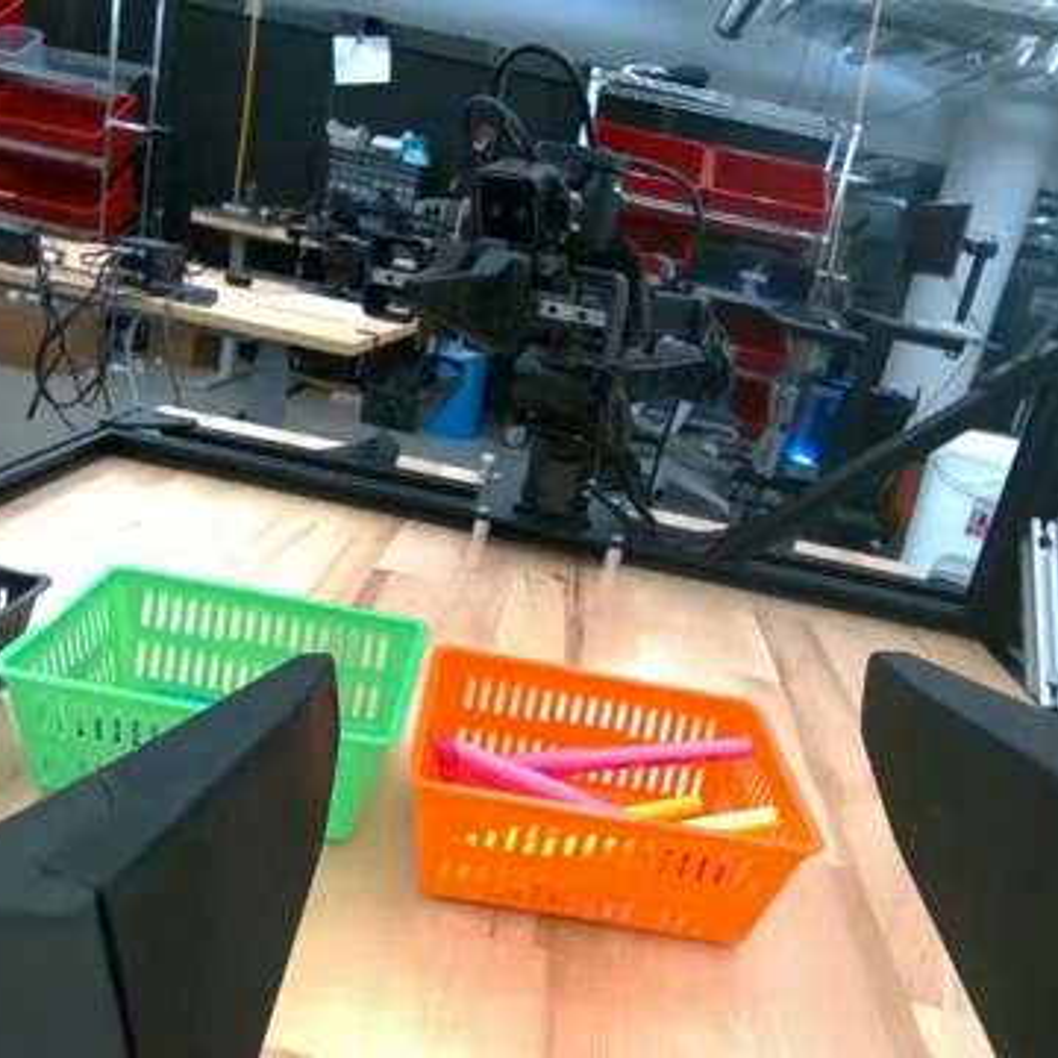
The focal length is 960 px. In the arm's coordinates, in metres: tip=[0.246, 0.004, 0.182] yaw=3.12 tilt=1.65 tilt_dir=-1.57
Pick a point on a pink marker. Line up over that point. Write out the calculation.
Pink marker: at (565, 762)
Where the gripper would land: below the picture
Offset right in the picture ≈ 0.038 m
Offset up in the picture ≈ 0.273 m
Picture right, in the arm's axes = (cos(yaw), sin(yaw)) = (cos(3.12), sin(3.12)) = (-1.000, 0.022)
Picture up, in the arm's axes = (-sin(yaw), cos(yaw)) = (-0.022, -1.000)
Move = offset right · picture right + offset up · picture up = 0.038 · (-1.000, 0.022) + 0.273 · (-0.022, -1.000) = (-0.044, -0.272) m
Goal = tip + move = (0.246, 0.004) + (-0.044, -0.272) = (0.202, -0.268) m
Length of the move = √((-0.044)² + (-0.272)²) = 0.276 m
Lined up already (within 0.02 m)? 0.276 ≥ 0.02, so no
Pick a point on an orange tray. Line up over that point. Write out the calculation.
Orange tray: at (521, 853)
Where the gripper would land: below the picture
Offset right in the picture ≈ 0.020 m
Offset up in the picture ≈ 0.200 m
Picture right, in the arm's axes = (cos(yaw), sin(yaw)) = (cos(3.12), sin(3.12)) = (-1.000, 0.022)
Picture up, in the arm's axes = (-sin(yaw), cos(yaw)) = (-0.022, -1.000)
Move = offset right · picture right + offset up · picture up = 0.020 · (-1.000, 0.022) + 0.200 · (-0.022, -1.000) = (-0.024, -0.200) m
Goal = tip + move = (0.246, 0.004) + (-0.024, -0.200) = (0.222, -0.196) m
Length of the move = √((-0.024)² + (-0.200)²) = 0.201 m
Lined up already (within 0.02 m)? 0.201 ≥ 0.02, so no
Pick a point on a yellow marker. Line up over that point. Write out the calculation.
Yellow marker: at (747, 821)
Where the gripper would land: below the picture
Offset right in the picture ≈ 0.106 m
Offset up in the picture ≈ 0.227 m
Picture right, in the arm's axes = (cos(yaw), sin(yaw)) = (cos(3.12), sin(3.12)) = (-1.000, 0.022)
Picture up, in the arm's axes = (-sin(yaw), cos(yaw)) = (-0.022, -1.000)
Move = offset right · picture right + offset up · picture up = 0.106 · (-1.000, 0.022) + 0.227 · (-0.022, -1.000) = (-0.111, -0.225) m
Goal = tip + move = (0.246, 0.004) + (-0.111, -0.225) = (0.135, -0.221) m
Length of the move = √((-0.111)² + (-0.225)²) = 0.251 m
Lined up already (within 0.02 m)? 0.251 ≥ 0.02, so no
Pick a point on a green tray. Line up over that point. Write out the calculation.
Green tray: at (160, 636)
Where the gripper would land: below the picture
Offset right in the picture ≈ -0.155 m
Offset up in the picture ≈ 0.314 m
Picture right, in the arm's axes = (cos(yaw), sin(yaw)) = (cos(3.12), sin(3.12)) = (-1.000, 0.022)
Picture up, in the arm's axes = (-sin(yaw), cos(yaw)) = (-0.022, -1.000)
Move = offset right · picture right + offset up · picture up = -0.155 · (-1.000, 0.022) + 0.314 · (-0.022, -1.000) = (0.148, -0.317) m
Goal = tip + move = (0.246, 0.004) + (0.148, -0.317) = (0.394, -0.313) m
Length of the move = √(0.148² + (-0.317)²) = 0.350 m
Lined up already (within 0.02 m)? 0.350 ≥ 0.02, so no
